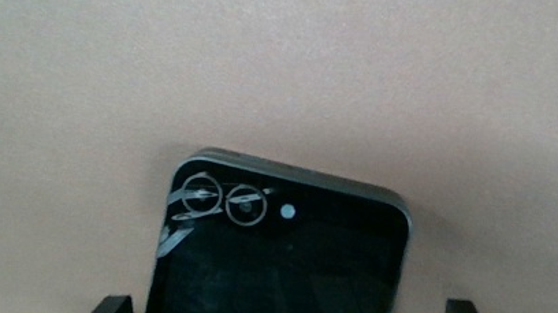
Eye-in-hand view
<question>How far is the small black phone near (270,301) from where the fingertips are (centimeters)? Roughly is fine. Reply in plain English.</question>
<answer>Distance from the fingertips to the small black phone near (270,301): 1 centimeter.</answer>
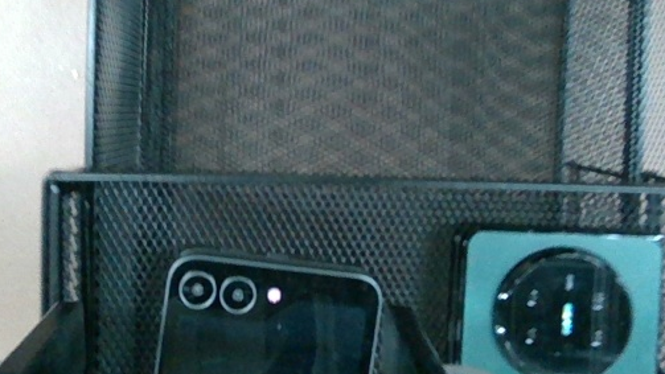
<question>How far is the small black square phone near (262,357) from where the fingertips are (centimeters)? Roughly is fine. Reply in plain English.</question>
<answer>Distance from the fingertips to the small black square phone near (262,357): 2 centimeters.</answer>
